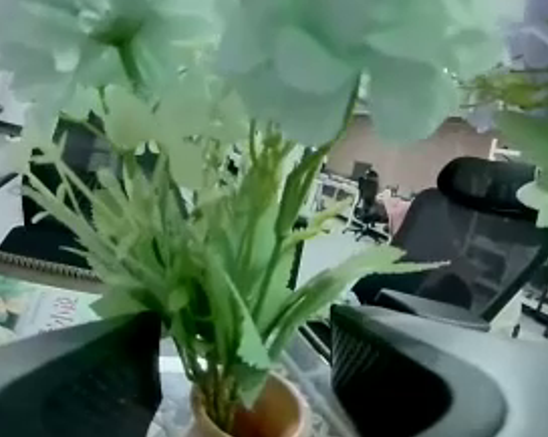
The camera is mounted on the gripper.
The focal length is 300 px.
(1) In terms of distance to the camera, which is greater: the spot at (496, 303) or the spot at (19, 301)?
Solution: The spot at (496, 303).
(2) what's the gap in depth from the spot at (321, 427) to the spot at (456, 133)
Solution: 3.873 meters.
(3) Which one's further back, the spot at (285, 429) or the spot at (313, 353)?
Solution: The spot at (313, 353).
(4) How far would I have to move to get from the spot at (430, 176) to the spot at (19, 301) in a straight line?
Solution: 4.991 meters.
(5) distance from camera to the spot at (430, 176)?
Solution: 4.420 meters.
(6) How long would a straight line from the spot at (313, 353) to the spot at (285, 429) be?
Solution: 0.308 meters.
